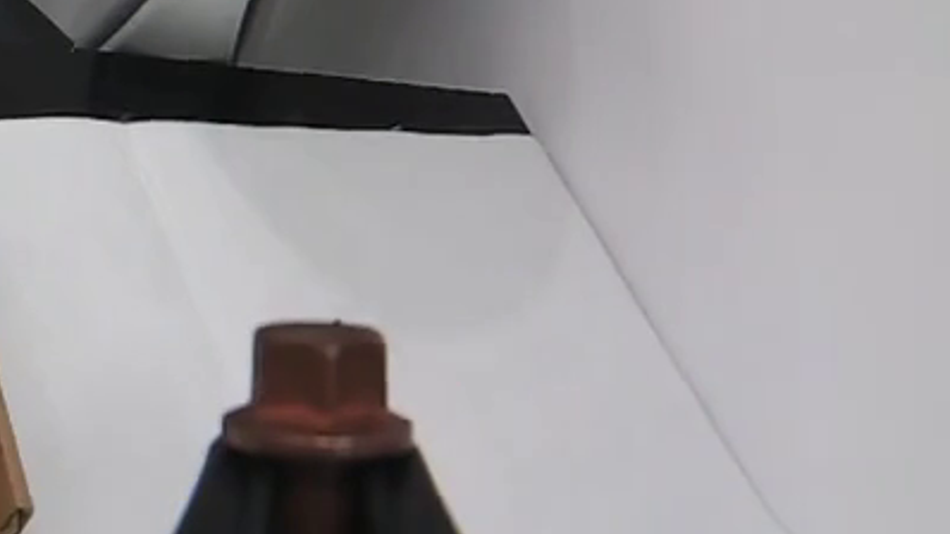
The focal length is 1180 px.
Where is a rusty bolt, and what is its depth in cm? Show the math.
Location: (316, 406)
Edge pixels: (318, 323), (318, 458)
Span in the image = 458 - 323 = 135 px
Physical span ~ 1.2 cm
Distance from the camera = focal length * physical span / span in the image = 1180 * 1.2 / 135 = 10.5 cm
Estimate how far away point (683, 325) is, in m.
0.592
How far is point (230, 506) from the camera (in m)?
0.099
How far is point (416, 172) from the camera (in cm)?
57.9
